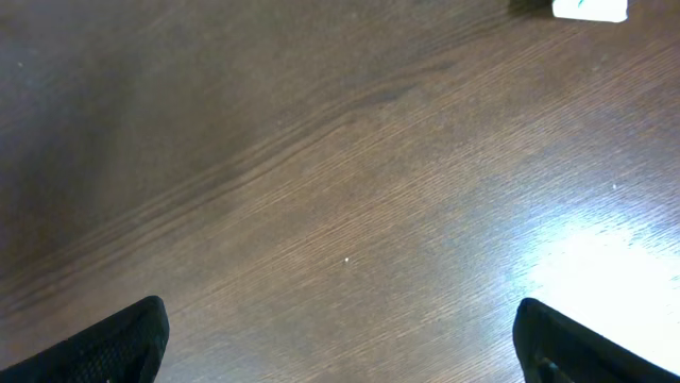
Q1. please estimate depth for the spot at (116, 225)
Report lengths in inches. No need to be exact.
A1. About 13 in

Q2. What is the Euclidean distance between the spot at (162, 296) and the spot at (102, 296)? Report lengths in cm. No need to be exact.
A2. About 6 cm

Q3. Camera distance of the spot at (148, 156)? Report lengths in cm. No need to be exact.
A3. About 32 cm

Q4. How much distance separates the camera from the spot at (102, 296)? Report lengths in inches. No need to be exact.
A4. About 13 in

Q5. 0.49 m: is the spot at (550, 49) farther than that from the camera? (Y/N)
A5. N

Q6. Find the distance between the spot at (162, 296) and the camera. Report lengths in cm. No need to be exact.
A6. About 32 cm

